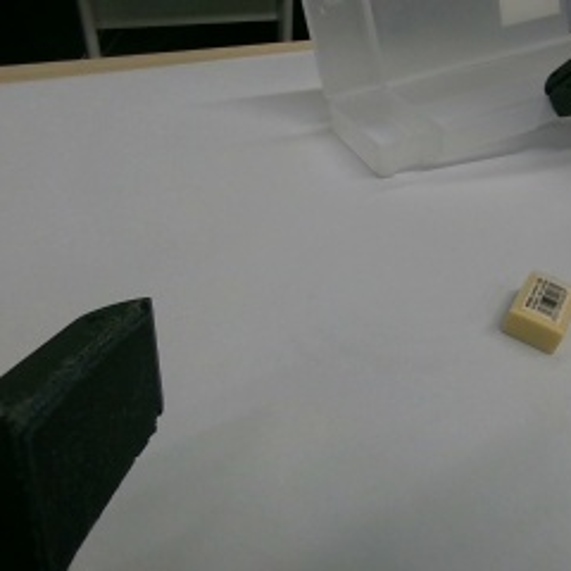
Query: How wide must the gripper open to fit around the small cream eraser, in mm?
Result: Approximately 23 mm.
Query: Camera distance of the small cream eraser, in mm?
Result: Approximately 209 mm.
